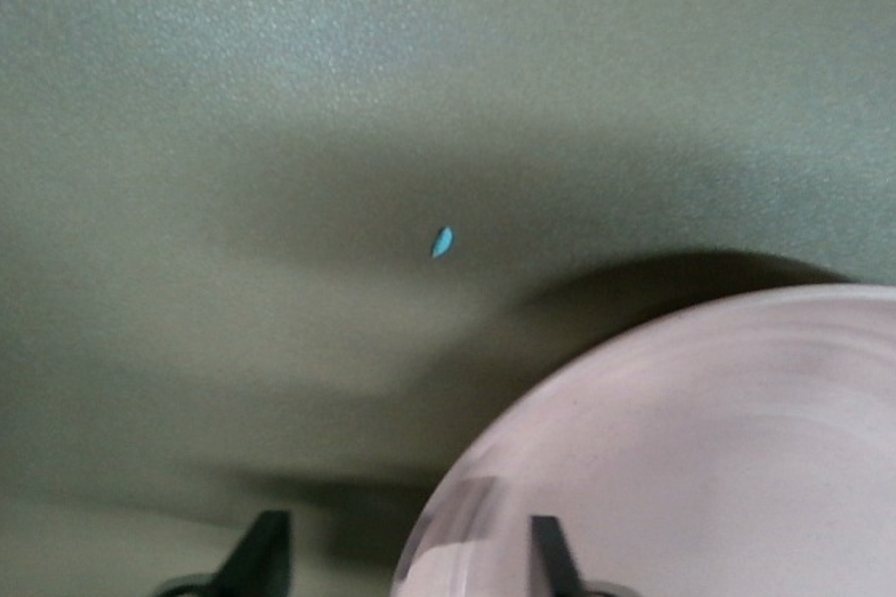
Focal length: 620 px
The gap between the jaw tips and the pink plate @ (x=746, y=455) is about 96mm.
